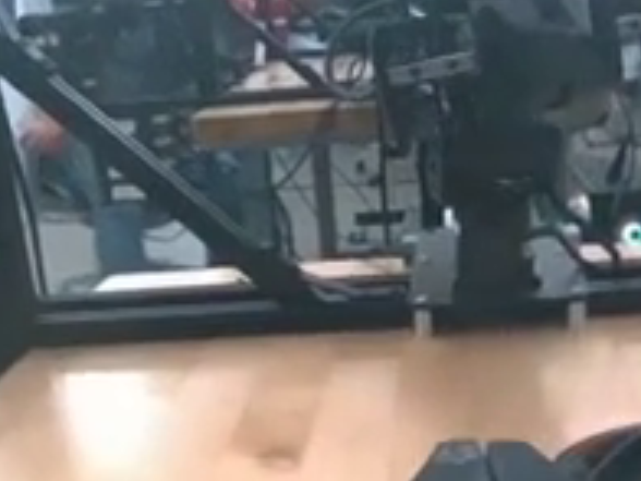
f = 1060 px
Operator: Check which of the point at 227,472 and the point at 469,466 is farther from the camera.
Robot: point at 227,472
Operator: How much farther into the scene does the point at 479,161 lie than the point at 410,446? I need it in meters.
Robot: 0.148
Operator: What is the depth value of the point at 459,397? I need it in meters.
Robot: 0.630
